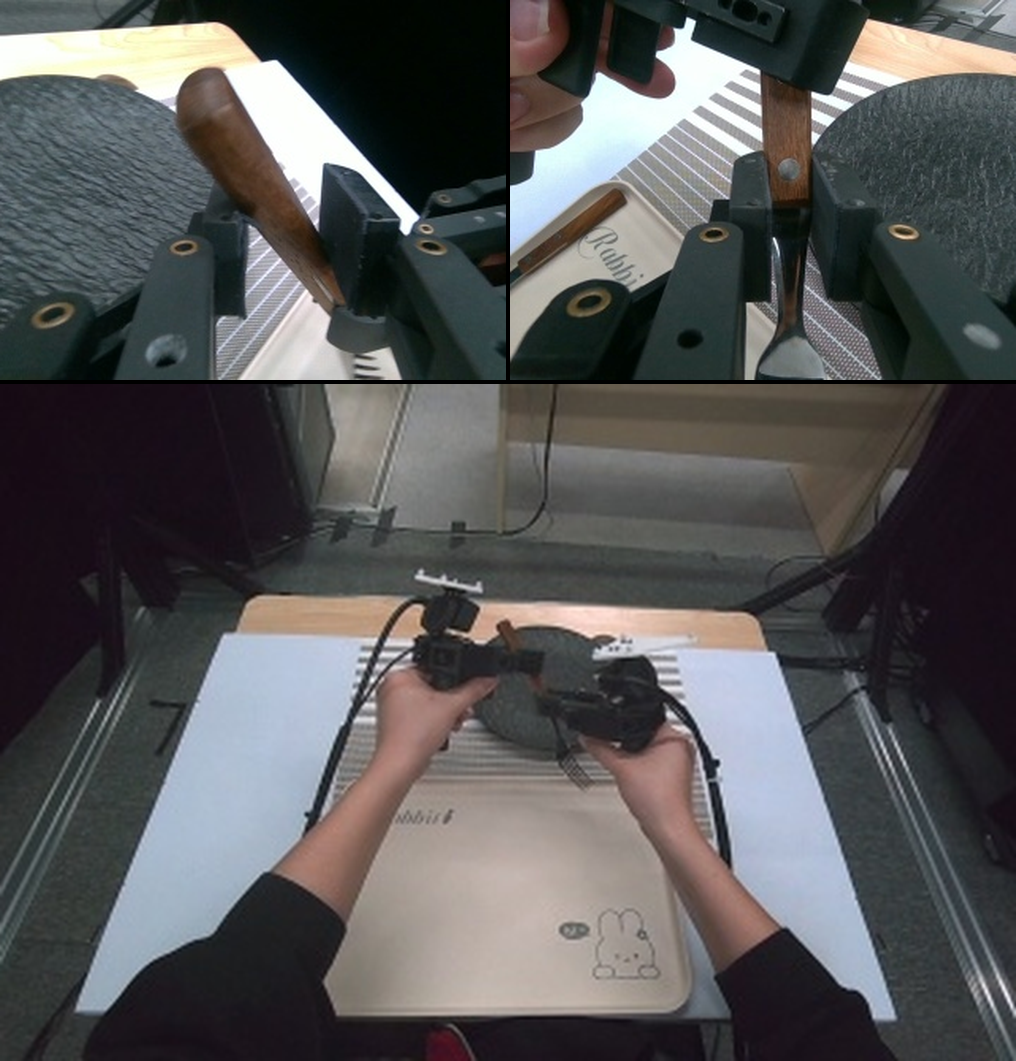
how far away is the brown wooden handle at (247,158) from the camera in this shot
Use m. Return JSON. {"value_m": 0.079}
Say the depth of the spot at (124,105). Use m. Return JSON. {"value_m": 0.273}
Work out how far the spot at (244,326) is from the camera's viewpoint. Use m. Return JSON. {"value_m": 0.246}
